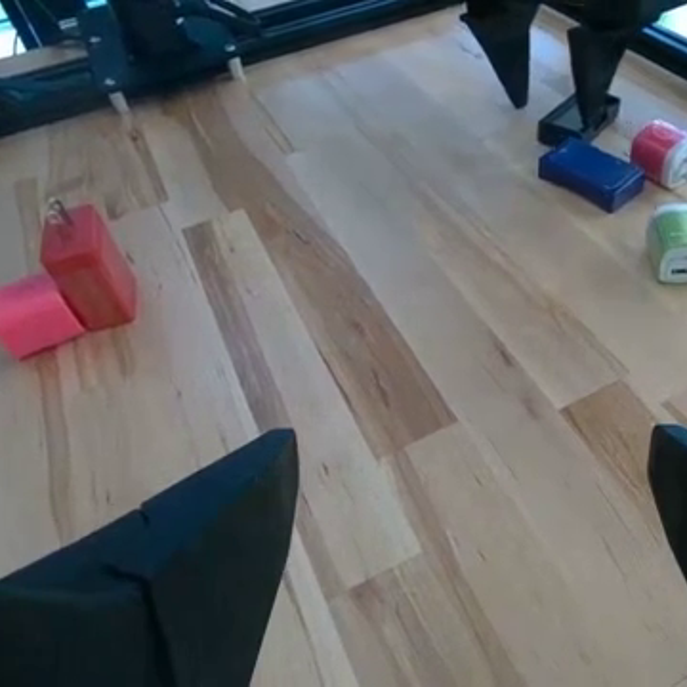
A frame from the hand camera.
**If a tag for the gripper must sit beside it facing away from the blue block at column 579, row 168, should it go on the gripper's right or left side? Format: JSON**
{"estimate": "left"}

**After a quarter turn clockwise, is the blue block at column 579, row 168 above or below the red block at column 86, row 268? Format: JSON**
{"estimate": "below"}

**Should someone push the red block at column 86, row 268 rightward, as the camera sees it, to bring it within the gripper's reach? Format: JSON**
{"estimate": "yes"}

